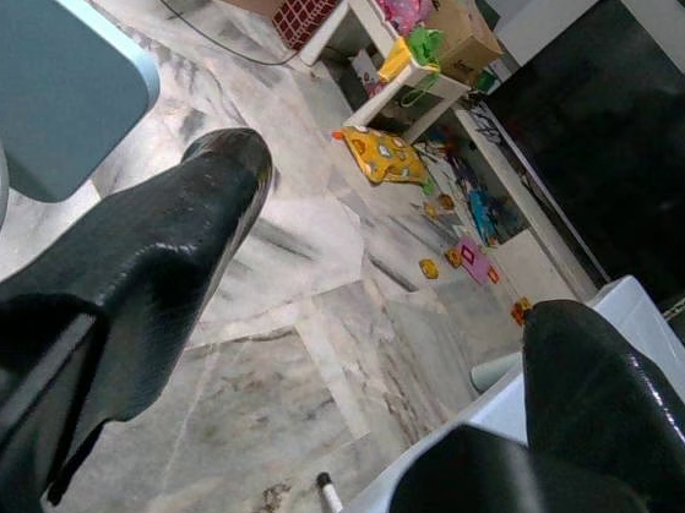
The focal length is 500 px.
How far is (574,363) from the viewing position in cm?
8.3

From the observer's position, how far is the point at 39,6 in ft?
1.219

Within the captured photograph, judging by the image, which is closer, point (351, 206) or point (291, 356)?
point (291, 356)

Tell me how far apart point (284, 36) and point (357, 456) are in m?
1.434

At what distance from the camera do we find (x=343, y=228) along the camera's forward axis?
1477 mm

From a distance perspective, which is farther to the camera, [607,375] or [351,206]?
[351,206]

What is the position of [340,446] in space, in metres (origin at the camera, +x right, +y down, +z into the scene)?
(-0.005, 0.416, 1.097)

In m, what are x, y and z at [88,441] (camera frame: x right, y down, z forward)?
(-0.035, 0.026, 0.071)

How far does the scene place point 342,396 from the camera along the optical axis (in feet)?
3.829

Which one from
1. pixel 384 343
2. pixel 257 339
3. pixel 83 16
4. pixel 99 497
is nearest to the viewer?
pixel 83 16

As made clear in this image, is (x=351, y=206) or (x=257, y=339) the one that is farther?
(x=351, y=206)

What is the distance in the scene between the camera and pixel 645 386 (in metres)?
0.070

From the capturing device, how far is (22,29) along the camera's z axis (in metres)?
0.382

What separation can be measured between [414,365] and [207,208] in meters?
1.362

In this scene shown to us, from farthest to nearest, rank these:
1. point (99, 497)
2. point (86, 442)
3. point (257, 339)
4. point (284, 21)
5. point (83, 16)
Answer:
point (284, 21) → point (257, 339) → point (99, 497) → point (83, 16) → point (86, 442)

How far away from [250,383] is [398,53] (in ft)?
3.767

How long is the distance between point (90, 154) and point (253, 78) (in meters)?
1.196

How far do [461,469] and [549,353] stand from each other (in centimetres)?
5.4

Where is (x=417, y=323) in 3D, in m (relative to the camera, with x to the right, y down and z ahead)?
(0.222, 0.202, 1.475)

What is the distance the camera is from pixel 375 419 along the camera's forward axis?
1.195 meters

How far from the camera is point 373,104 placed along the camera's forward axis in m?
1.682

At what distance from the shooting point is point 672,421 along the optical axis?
0.065 metres

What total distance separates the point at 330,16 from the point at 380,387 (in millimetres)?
1282
